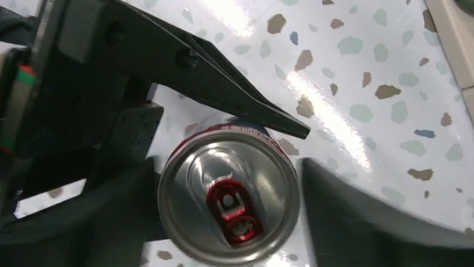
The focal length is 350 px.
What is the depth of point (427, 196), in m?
0.284
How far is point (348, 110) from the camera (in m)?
0.294
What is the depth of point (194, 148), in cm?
12.4
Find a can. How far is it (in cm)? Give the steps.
Position in the image: (228, 189)
Endpoints: (177, 247), (279, 146)
Span in pixels = sqrt((279 - 177)^2 + (247 - 146)^2) = 144 px
Real span ≈ 5.3 cm
Distance = focal length * real span / span in pixels = 350 * 5.3 / 144 = 12.9 cm
